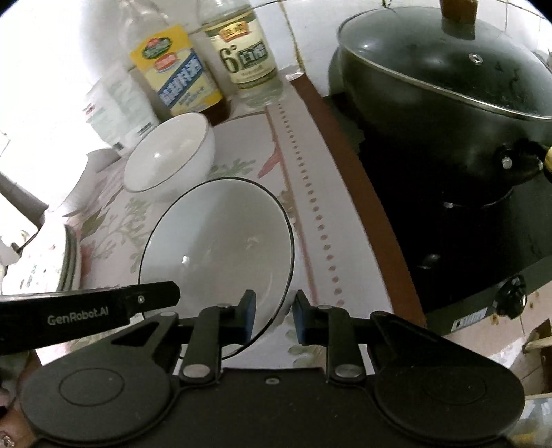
The point at (x=139, y=78) is at a depth of 288 millimetres.
The point at (x=192, y=149) is at a depth of 284 millimetres.
The point at (x=256, y=242) is at a depth of 170 millimetres.
The point at (x=200, y=349) is at a depth of 67 millimetres.
The point at (x=258, y=194) is at a depth of 153 millimetres.
The point at (x=273, y=154) is at a depth of 278 millimetres.
